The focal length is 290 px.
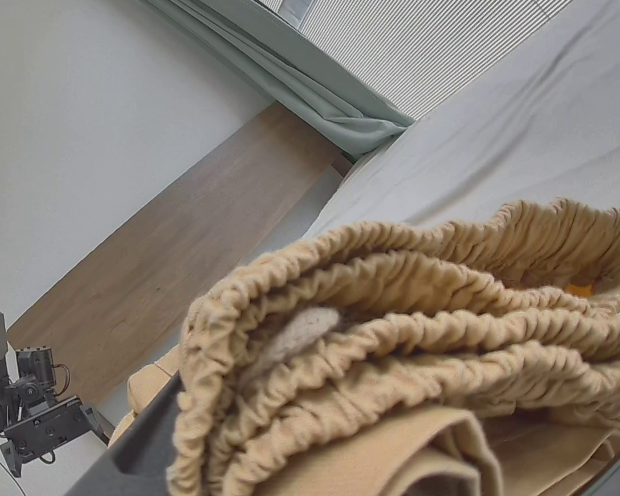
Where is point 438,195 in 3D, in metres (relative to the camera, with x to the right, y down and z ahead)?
(0.215, -0.082, 0.483)

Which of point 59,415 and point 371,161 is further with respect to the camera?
point 371,161

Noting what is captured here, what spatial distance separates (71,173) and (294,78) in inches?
38.09

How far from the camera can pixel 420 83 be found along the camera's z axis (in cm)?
98.4

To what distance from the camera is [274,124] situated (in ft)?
4.003

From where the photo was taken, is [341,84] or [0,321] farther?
[341,84]

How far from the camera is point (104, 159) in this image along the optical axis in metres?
0.905

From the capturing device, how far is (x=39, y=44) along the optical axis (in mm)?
800

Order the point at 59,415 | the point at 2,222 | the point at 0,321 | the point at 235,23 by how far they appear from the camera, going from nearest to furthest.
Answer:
the point at 59,415 → the point at 0,321 → the point at 2,222 → the point at 235,23

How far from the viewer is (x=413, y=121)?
42.43 inches

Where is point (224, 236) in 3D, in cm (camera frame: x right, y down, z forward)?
(-30.2, -3.7, 102.0)

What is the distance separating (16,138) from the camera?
0.735m

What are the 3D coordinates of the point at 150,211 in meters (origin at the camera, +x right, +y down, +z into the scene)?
(-0.551, -0.120, 0.924)

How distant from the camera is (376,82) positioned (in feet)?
3.468

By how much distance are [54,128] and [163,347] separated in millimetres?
961

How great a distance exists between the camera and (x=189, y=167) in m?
1.057

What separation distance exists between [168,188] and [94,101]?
543 mm

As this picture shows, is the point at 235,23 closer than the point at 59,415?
No

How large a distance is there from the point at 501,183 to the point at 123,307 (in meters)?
0.995

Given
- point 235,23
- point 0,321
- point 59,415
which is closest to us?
point 59,415

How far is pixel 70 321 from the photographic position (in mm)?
734

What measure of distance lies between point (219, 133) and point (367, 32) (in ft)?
2.339

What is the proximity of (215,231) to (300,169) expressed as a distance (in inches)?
18.10
